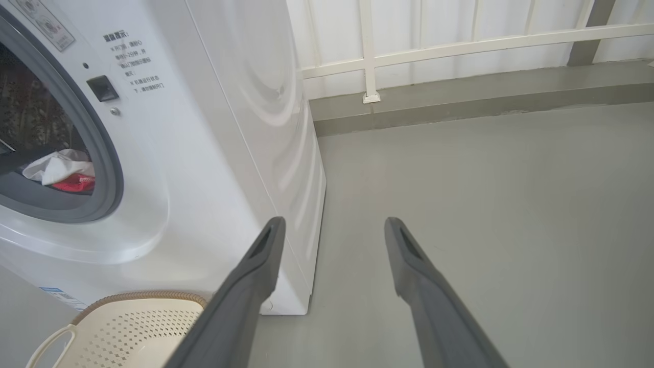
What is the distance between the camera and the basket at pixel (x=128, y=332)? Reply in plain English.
About 46.8 cm from the camera.
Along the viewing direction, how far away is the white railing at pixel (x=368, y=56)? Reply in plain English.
Around 90.1 cm.
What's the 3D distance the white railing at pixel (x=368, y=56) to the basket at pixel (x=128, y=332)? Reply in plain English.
Best guess: 101.3 cm.
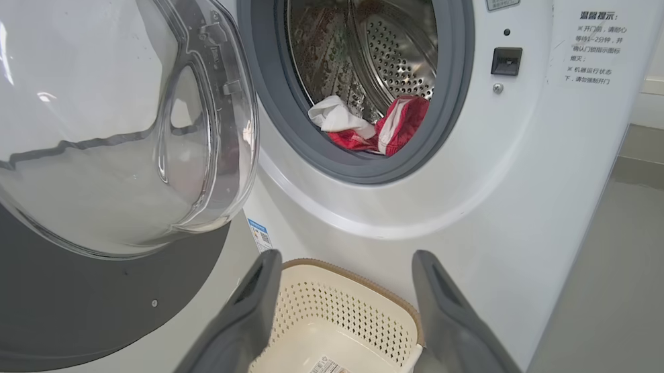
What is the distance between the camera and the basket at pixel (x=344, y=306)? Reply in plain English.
About 56.6 cm from the camera.
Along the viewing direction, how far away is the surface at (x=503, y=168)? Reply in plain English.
Around 30.0 cm.
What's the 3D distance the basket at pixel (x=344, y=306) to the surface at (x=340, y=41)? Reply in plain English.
Best guess: 48.8 cm.
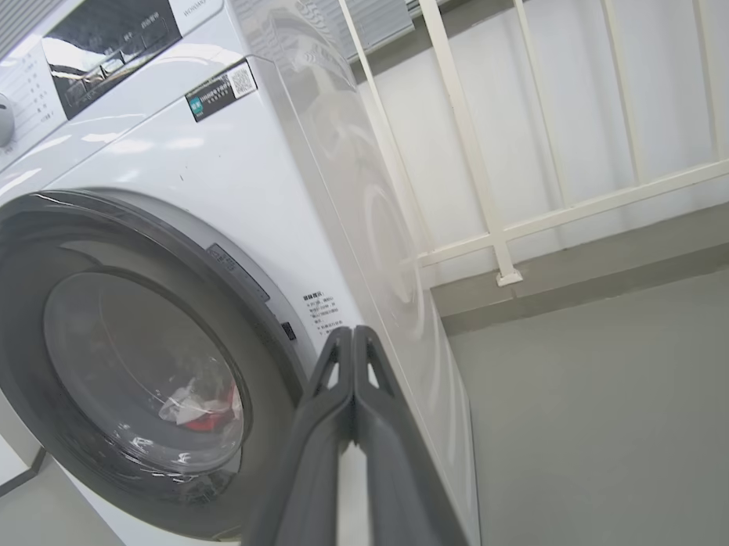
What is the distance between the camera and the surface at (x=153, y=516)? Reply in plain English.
About 48.1 cm from the camera.
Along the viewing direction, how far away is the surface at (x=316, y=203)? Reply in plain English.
Around 33.4 cm.
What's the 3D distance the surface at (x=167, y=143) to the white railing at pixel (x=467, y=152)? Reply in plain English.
Best guess: 87.9 cm.
